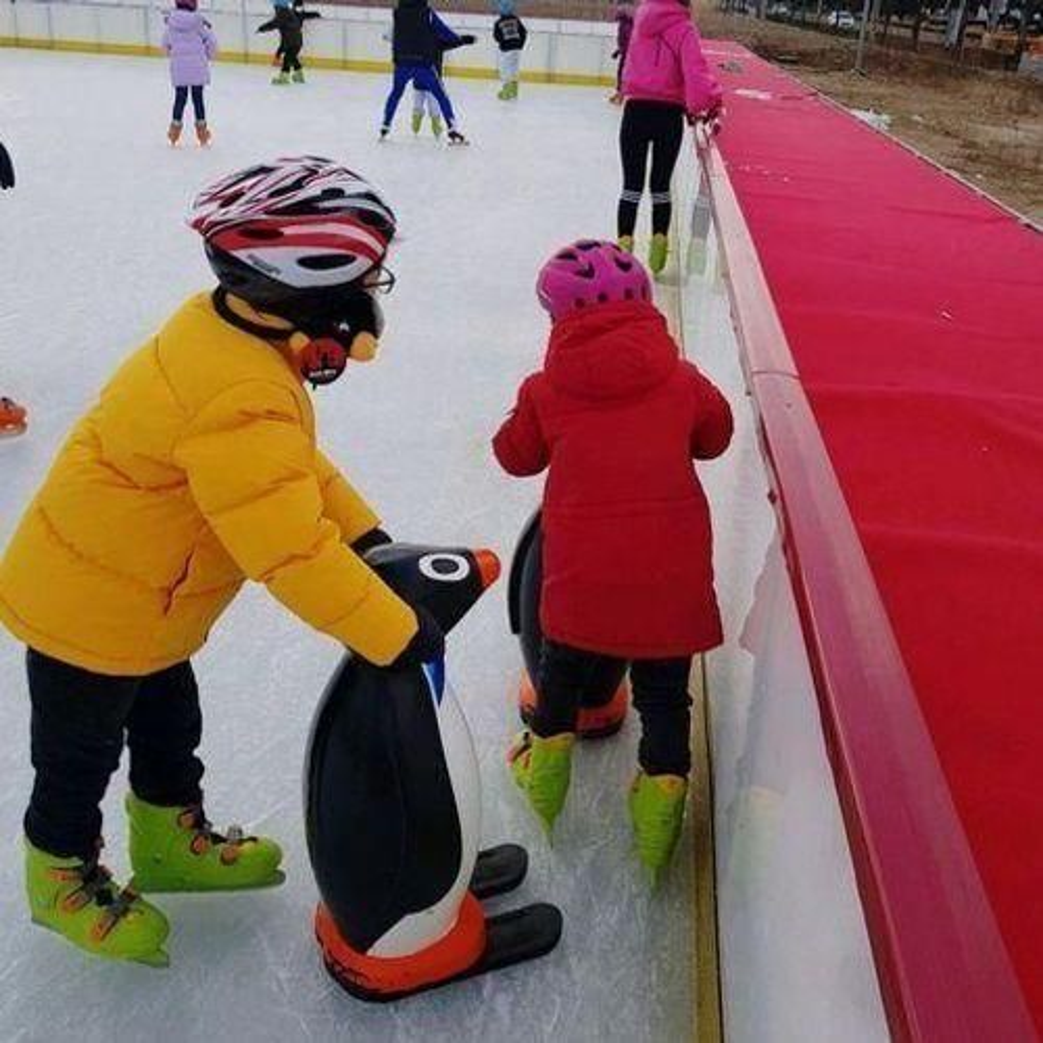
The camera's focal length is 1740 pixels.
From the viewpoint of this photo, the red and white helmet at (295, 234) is 2109 millimeters away.
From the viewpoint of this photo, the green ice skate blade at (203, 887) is 2565 millimeters away.
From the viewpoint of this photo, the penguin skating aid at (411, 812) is 2304 millimeters away.
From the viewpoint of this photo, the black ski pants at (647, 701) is 2620 millimeters away.
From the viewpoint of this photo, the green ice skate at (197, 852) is 2546 millimeters away.
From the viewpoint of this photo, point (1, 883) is 2565 millimeters away.
